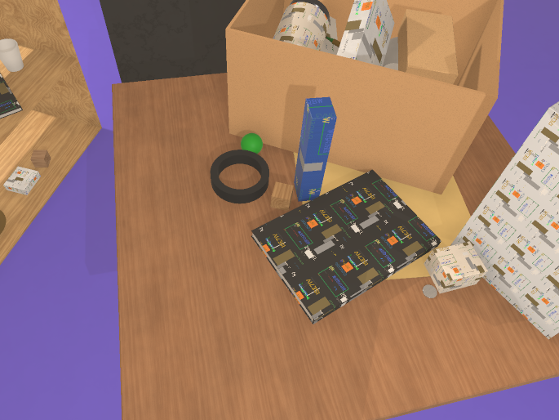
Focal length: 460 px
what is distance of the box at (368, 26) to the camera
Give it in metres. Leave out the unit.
0.731
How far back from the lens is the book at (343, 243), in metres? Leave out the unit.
0.710
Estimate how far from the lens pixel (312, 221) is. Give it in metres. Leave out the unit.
0.730
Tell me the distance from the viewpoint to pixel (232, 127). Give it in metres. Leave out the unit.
0.836
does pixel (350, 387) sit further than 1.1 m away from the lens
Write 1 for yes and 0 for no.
0
